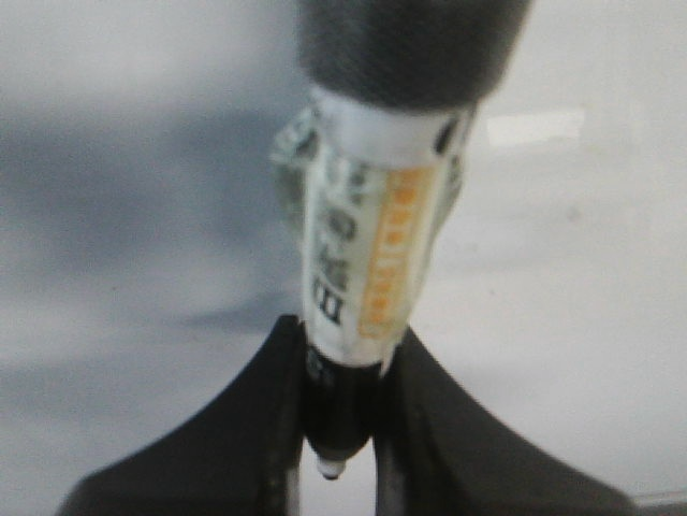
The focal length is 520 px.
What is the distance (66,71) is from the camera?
89 mm

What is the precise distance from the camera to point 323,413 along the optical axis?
102mm

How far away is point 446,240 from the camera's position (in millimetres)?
126

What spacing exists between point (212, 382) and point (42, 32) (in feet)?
0.384

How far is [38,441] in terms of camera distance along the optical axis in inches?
7.47

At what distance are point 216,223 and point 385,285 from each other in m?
0.053

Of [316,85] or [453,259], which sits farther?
[453,259]

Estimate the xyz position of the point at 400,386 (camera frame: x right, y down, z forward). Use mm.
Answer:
(9, 25, 88)

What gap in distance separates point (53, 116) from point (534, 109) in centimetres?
8.7

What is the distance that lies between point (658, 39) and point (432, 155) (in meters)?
0.057

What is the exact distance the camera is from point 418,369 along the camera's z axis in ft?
0.308

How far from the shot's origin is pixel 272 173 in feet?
0.358

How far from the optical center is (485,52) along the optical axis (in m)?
0.060

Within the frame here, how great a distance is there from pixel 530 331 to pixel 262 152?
10.3 cm

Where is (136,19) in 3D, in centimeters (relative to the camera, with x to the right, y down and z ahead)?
(-3.3, -3.4, 8.4)

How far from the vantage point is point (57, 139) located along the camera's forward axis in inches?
3.85

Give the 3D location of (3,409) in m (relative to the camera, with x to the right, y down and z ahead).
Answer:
(-0.110, 0.056, 0.171)

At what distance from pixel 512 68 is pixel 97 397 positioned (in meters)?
0.156

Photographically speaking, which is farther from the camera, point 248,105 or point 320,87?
point 248,105

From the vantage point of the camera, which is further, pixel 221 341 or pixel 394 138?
pixel 221 341

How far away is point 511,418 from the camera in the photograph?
20.9 centimetres

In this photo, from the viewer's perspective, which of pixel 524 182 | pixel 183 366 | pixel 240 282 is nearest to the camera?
pixel 524 182

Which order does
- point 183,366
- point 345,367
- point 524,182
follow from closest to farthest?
1. point 345,367
2. point 524,182
3. point 183,366
